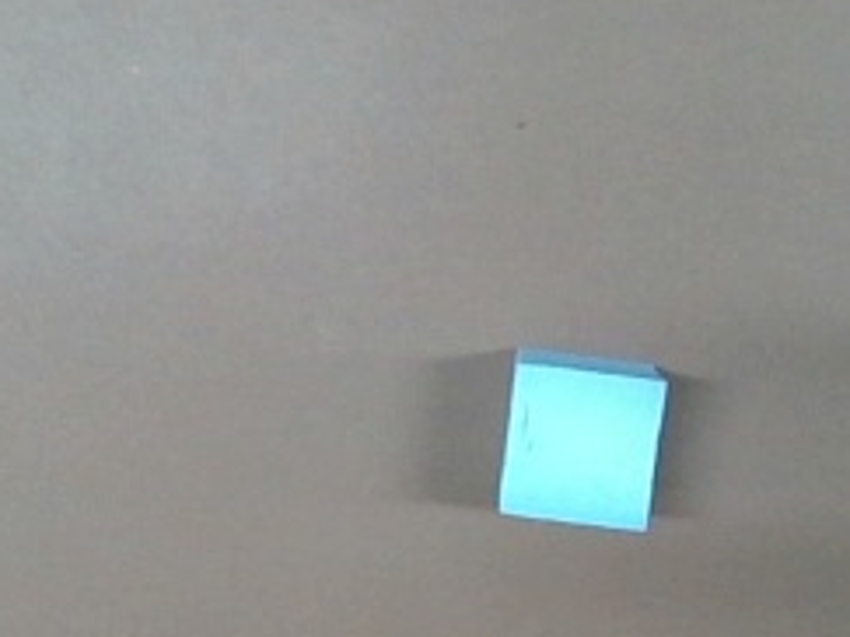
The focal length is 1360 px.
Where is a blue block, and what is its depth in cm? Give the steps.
Position in the image: (589, 418)
Endpoints: (572, 524), (594, 357)
Size in pixels = sqrt((594 - 572)^2 + (524 - 357)^2) = 168 px
True size ≈ 6.6 cm
Distance from the camera = focal length * true size / size in pixels = 1360 * 6.6 / 168 = 53.4 cm
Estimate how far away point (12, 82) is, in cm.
58.8
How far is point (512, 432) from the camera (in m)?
0.538
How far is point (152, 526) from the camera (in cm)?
61.5
